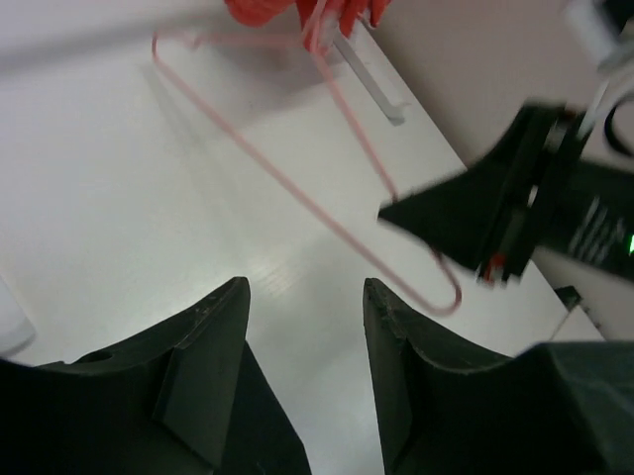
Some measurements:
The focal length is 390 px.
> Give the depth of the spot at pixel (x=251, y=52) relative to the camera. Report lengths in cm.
Close to 49.4 cm.
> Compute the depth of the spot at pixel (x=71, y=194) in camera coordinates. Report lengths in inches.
Roughly 13.7 in from the viewpoint.
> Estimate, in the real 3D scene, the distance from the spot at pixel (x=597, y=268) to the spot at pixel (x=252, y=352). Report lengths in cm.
I'd say 27.0 cm.
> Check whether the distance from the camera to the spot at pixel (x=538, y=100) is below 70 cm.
yes
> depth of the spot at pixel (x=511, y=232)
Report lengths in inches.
Approximately 8.0 in.
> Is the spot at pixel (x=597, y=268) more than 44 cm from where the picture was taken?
no
